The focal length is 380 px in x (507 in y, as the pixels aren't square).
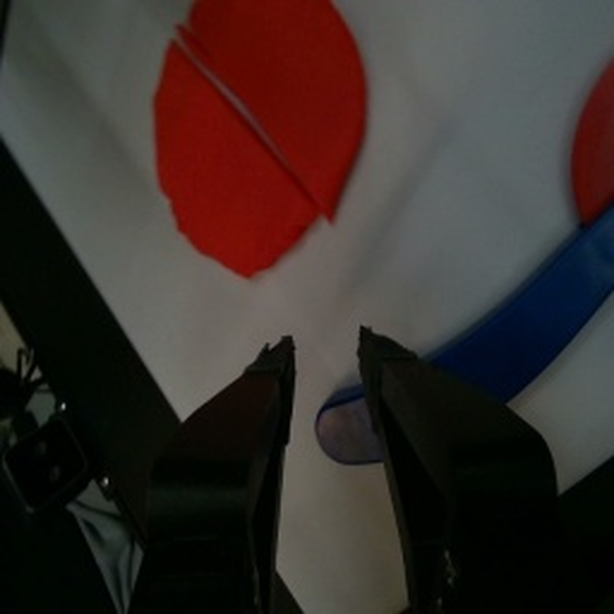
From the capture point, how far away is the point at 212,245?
20.6 cm

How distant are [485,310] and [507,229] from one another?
0.025 m

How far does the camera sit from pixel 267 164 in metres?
0.179

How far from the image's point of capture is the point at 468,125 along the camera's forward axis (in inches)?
5.68

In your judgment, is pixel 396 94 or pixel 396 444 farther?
pixel 396 94

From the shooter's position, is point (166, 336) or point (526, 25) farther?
point (166, 336)

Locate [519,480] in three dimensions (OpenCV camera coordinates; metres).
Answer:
(0.040, 0.025, 0.070)

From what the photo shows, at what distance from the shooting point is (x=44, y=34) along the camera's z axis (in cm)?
25.2

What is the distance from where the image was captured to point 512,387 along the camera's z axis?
5.81 inches

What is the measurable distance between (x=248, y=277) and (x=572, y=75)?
0.150m

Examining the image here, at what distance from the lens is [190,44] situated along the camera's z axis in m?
0.193

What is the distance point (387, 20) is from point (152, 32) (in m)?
0.135

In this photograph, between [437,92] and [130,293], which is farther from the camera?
[130,293]

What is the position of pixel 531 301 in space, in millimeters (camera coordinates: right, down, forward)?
(84, -1, 141)

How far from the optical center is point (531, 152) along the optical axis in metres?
0.137

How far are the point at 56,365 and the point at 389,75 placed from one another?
30.4cm

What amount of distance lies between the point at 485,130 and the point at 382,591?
0.562 feet

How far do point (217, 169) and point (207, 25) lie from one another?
2.07 inches

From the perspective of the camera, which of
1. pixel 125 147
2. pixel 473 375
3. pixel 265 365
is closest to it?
pixel 265 365

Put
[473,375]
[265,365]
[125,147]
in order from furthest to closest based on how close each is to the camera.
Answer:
[125,147] → [473,375] → [265,365]

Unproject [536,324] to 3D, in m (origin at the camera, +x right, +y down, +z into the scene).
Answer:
(0.086, 0.006, 0.141)

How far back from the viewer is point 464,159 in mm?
147

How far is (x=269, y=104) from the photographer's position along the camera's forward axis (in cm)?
17.5
